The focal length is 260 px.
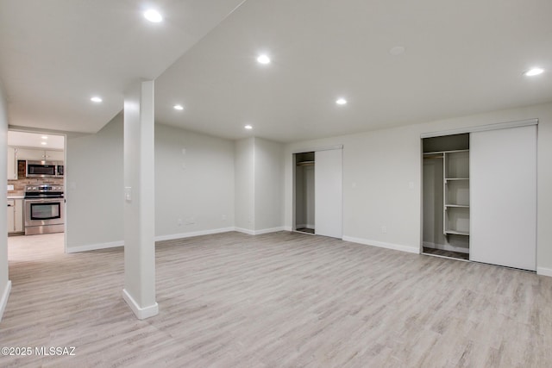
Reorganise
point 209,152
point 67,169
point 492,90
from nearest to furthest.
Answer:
1. point 492,90
2. point 67,169
3. point 209,152

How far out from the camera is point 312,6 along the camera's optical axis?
173 cm

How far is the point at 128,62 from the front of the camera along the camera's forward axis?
6.91 feet

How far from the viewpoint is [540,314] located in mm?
2473

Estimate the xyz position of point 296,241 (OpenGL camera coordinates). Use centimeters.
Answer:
(45, -127, -561)

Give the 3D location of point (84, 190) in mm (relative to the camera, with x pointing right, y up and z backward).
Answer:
(-3535, -112, -4723)

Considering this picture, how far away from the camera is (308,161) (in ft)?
24.3

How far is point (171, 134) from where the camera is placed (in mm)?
5586

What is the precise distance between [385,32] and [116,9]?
187 centimetres

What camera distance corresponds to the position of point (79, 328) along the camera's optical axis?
2189 mm

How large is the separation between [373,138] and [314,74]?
3.04 m

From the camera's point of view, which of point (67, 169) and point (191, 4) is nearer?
point (191, 4)

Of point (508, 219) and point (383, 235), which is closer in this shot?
point (508, 219)

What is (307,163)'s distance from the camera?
7039mm

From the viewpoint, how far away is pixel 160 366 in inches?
68.2

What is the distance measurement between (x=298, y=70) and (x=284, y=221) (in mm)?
4919

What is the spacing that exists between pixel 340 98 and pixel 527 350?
3107 mm

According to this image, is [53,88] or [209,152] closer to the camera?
[53,88]

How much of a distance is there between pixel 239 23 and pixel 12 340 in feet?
9.98

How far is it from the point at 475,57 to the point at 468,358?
8.37 feet

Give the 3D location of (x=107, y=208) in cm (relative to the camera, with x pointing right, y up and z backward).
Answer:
(-325, -47, -493)

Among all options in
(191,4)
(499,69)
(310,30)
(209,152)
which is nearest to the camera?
(191,4)

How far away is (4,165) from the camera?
2682mm
